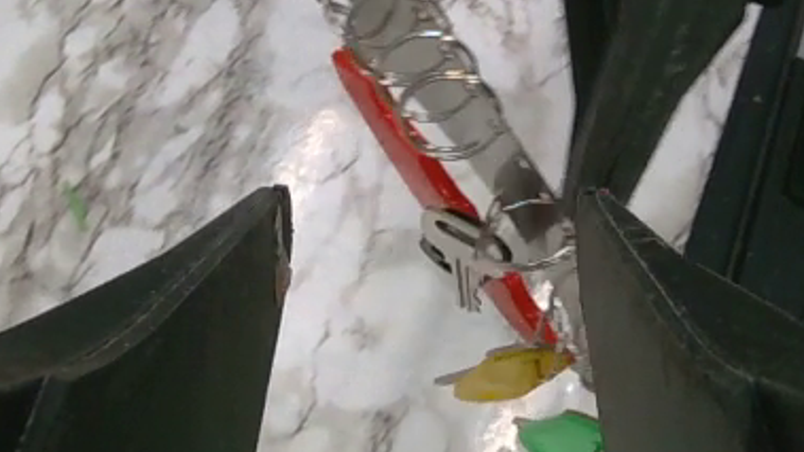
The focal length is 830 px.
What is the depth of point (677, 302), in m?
0.093
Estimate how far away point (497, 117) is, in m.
0.186
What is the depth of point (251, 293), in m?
0.121
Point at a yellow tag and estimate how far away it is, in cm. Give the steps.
Pixel: (510, 374)
Edge pixels: (494, 351), (519, 398)
Size in pixels = √((519 - 494)² + (398 - 351)²) = 53 px
Actual size ≈ 1.4 cm
Distance from the camera = focal length × actual size / size in pixels = 830 × 1.4 / 53 = 21.9 cm
